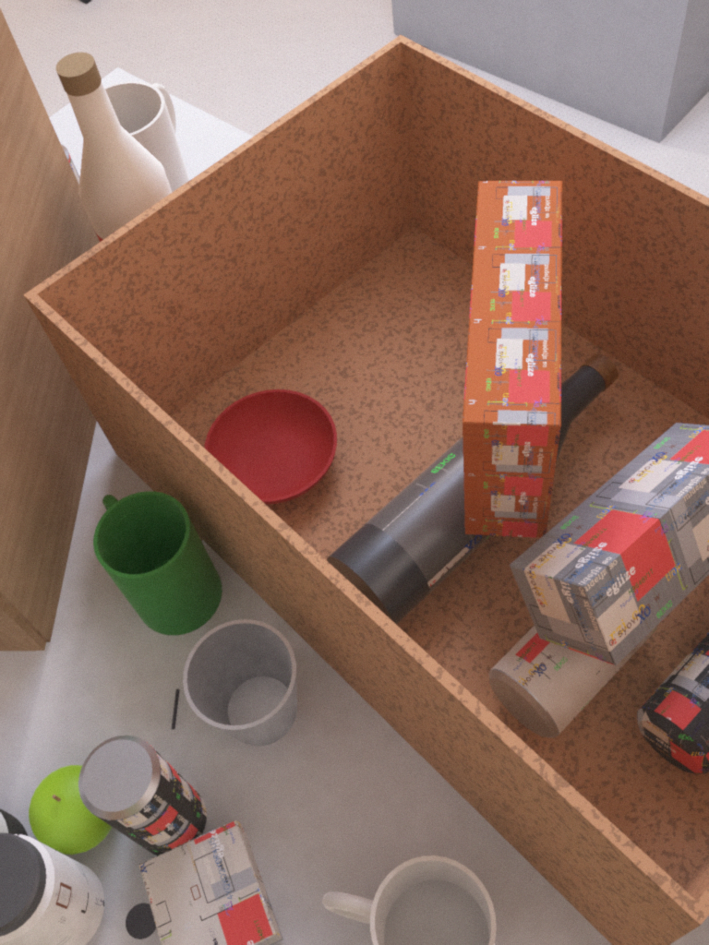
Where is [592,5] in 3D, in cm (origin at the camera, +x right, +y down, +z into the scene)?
(51.5, -101.1, 207.4)

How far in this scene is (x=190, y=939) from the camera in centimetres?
64.6

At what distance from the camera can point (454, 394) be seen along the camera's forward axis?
0.90 meters

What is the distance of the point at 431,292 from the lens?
0.96 metres

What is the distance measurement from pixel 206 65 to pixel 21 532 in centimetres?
213.1

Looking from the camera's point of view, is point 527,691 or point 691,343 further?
point 691,343

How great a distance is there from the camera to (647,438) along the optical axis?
2.780 feet

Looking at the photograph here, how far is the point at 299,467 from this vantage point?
34.06 inches

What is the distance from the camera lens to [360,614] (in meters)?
0.56

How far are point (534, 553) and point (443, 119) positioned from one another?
1.392 feet

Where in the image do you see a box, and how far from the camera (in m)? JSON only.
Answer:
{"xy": [210, 892], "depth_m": 0.660}

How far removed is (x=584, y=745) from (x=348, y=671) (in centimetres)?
18.4

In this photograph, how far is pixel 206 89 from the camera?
250.1cm

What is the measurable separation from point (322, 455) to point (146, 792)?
0.35m

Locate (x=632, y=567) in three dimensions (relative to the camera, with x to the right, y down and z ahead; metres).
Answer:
(0.181, 0.062, 0.623)

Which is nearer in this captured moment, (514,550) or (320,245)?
(514,550)

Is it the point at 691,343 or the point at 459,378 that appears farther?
the point at 459,378

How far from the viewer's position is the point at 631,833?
677 millimetres

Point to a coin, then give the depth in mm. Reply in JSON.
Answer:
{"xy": [140, 921], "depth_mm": 682}
